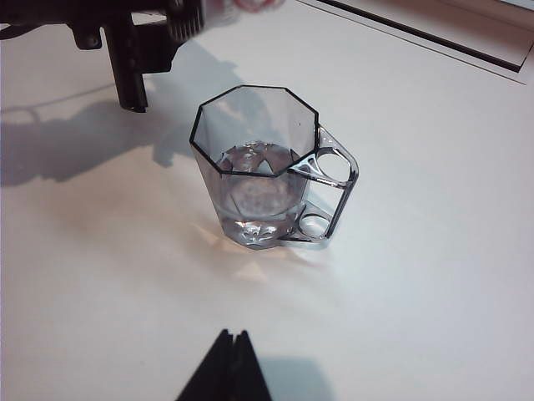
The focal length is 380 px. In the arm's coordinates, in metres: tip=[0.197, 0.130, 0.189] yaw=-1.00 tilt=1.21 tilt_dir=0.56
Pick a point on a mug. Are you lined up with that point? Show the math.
Mug: pixel (259, 141)
Spot straight below the gripper: below the image
Error right in the image ≈ -0.001 m
Error up in the image ≈ 0.178 m
Image right, in the arm's axes = (cos(yaw), sin(yaw)) = (cos(-1.00), sin(-1.00)) = (0.540, -0.841)
Image up, in the arm's axes = (-sin(yaw), cos(yaw)) = (0.841, 0.540)
Move = error right × image right + error up × image up = -0.001 × (0.540, -0.841) + 0.178 × (0.841, 0.540) = (0.149, 0.097) m
New position = tip + move = (0.197, 0.130) + (0.149, 0.097) = (0.346, 0.227) m
Length of the move = √(0.149² + 0.097²) = 0.178 m
Lined up (within 0.02 m)? 0.178 ≥ 0.02, so no
